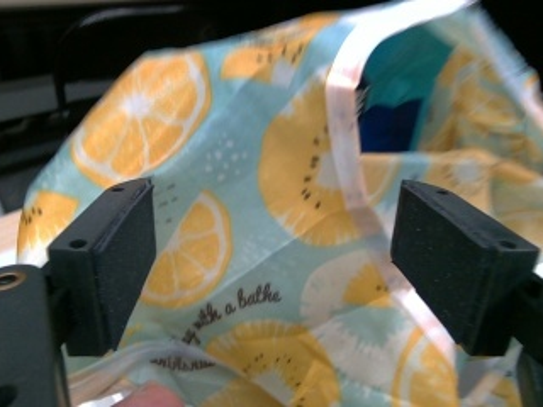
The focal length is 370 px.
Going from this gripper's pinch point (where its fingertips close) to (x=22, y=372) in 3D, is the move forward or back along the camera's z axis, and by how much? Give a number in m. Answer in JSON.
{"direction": "back", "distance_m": 0.062}

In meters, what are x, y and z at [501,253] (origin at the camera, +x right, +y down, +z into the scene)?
(0.043, 0.009, 0.071)

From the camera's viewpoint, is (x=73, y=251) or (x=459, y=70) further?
(x=459, y=70)

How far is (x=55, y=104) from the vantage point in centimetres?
148.3

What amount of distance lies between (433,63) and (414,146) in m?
0.053

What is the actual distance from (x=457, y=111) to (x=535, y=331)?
201 mm

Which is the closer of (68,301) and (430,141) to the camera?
(68,301)

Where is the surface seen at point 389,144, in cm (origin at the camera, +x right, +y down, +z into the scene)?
(7.5, -3.8, 24.0)

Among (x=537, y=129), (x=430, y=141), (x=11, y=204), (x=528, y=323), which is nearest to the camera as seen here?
(x=528, y=323)

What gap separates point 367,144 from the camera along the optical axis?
0.750 ft

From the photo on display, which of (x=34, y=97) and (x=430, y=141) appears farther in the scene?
(x=34, y=97)

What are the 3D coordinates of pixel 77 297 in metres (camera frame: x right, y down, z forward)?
(-0.040, 0.019, 0.073)

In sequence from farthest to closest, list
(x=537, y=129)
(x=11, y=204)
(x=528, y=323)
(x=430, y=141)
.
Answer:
(x=11, y=204)
(x=430, y=141)
(x=537, y=129)
(x=528, y=323)

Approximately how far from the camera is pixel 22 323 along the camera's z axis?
58 millimetres

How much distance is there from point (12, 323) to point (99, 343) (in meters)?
0.022

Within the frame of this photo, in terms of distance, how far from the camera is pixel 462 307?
77 mm

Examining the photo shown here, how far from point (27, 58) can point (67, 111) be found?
34.92 inches

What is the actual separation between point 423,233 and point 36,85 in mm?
1695

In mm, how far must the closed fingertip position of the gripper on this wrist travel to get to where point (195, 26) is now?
909

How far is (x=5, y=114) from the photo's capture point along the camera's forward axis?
1.386 metres

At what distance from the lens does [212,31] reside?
3.087ft

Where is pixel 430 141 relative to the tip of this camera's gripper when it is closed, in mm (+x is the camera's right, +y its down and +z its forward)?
(101, -43, 136)

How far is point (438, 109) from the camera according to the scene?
0.788 feet

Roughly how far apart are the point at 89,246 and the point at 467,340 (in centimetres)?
7.8

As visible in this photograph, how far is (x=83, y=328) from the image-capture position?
0.075 m

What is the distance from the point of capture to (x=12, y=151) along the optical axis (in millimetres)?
1650

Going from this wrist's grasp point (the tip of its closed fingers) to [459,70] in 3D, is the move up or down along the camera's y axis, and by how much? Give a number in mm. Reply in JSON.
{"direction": "up", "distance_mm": 82}
